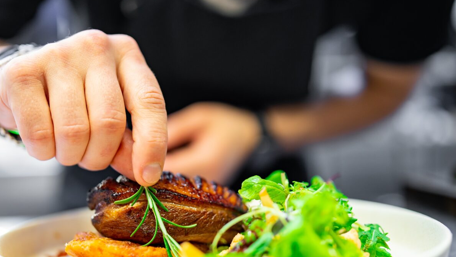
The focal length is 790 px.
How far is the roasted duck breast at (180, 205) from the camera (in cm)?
48.9
